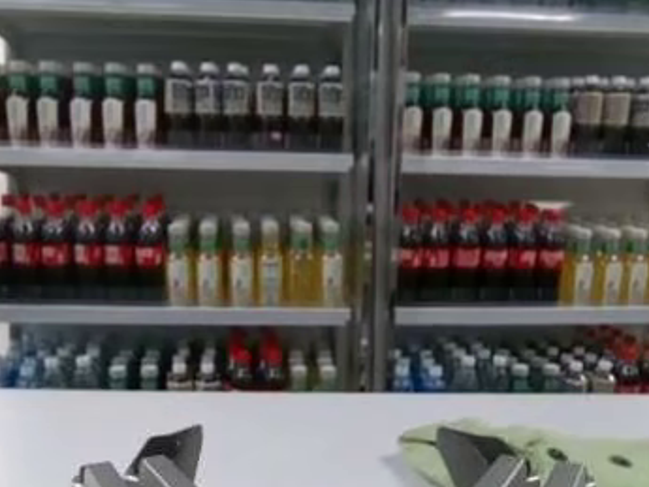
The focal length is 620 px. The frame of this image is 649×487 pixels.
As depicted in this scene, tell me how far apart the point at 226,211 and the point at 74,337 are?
53.0cm

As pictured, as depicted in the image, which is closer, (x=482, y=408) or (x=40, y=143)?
(x=482, y=408)

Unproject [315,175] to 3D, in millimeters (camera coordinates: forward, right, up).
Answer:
(1719, -28, 183)

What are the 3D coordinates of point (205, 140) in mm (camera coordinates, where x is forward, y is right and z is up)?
(1442, -276, 238)

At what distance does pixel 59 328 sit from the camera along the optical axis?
63.76 inches

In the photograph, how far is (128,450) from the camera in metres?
0.51

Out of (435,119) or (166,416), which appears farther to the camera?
(435,119)

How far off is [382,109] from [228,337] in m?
0.72

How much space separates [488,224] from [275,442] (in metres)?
1.11

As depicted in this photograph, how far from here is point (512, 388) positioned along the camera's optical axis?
5.041ft

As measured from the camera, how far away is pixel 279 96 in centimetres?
145.8

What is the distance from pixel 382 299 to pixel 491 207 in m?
0.45

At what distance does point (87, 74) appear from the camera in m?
1.40

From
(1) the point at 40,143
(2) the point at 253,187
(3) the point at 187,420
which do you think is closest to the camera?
(3) the point at 187,420

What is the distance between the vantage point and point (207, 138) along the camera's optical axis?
1.44 m

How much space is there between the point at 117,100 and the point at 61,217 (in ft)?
0.96

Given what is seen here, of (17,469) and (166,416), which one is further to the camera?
(166,416)

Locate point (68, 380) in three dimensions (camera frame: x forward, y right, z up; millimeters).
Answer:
(1395, -600, -321)

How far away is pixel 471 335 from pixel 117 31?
4.030ft

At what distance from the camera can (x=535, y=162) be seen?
1507mm

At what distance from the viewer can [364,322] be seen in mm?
1405

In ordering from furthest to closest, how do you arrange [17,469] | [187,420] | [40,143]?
[40,143], [187,420], [17,469]

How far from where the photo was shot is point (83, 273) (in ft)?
4.55
